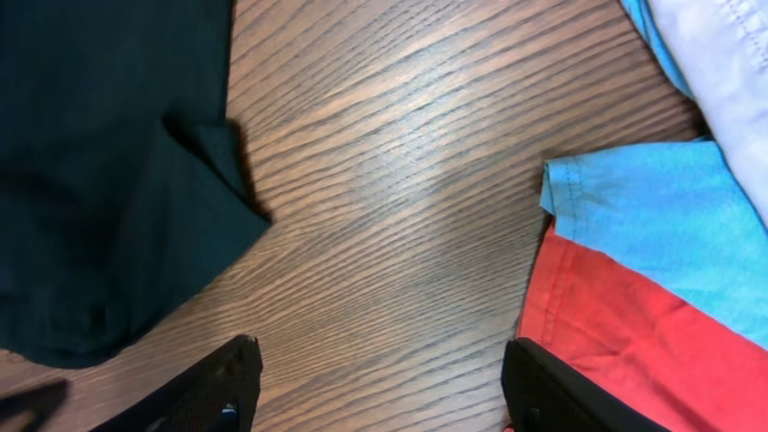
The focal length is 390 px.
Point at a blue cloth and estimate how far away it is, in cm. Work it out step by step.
Pixel: (646, 202)
Edge pixels: (646, 275), (717, 147)
Apparent span = sqrt((717 - 646)^2 + (275 - 147)^2) = 146 px
Physical span ≈ 6.7 cm
Depth = focal length * physical span / apparent span = 390 * 6.7 / 146 = 17.9 cm
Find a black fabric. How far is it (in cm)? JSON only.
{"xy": [129, 221], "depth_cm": 28.4}
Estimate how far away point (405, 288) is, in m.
0.243
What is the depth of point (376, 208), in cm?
23.5
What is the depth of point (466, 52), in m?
0.203
